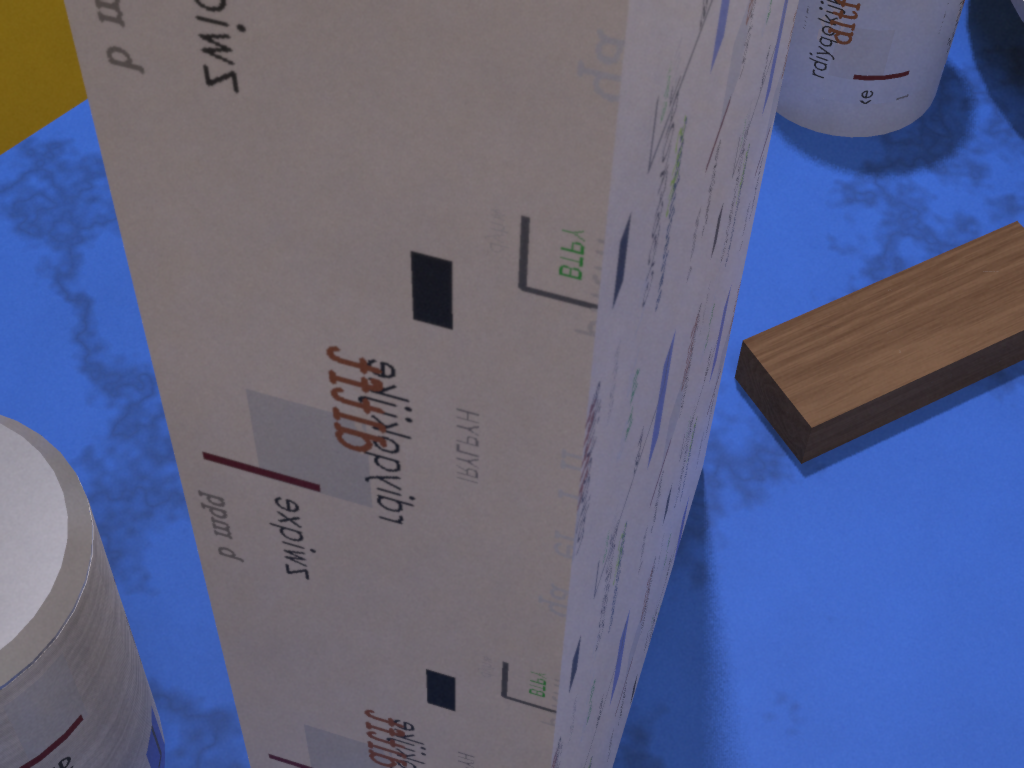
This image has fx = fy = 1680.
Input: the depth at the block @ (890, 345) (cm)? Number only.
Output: 47.9
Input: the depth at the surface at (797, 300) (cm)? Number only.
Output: 51.1
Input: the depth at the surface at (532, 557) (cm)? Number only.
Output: 19.6
